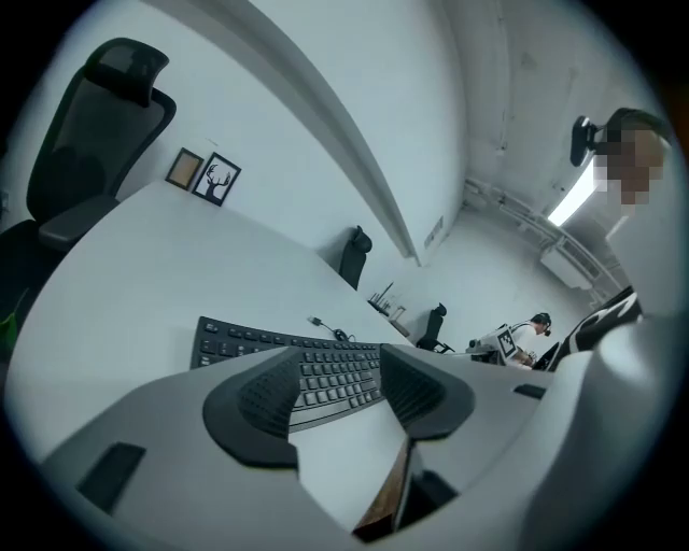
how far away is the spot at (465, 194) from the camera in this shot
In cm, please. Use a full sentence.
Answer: In this image, the depth of the spot at (465, 194) is roughly 219.2 cm.
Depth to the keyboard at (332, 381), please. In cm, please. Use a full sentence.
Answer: The keyboard at (332, 381) has a depth from the camera of 20.6 cm.
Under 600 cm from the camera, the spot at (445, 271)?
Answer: Yes
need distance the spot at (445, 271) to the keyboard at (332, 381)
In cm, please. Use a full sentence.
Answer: The Euclidean distance from the spot at (445, 271) to the keyboard at (332, 381) measures 290.7 cm.
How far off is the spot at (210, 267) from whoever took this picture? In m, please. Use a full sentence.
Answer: The distance between the lens and the spot at (210, 267) is 0.263 m.
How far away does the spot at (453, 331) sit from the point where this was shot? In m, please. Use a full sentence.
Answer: Relative to the camera, the spot at (453, 331) sits at a depth of 2.203 m.
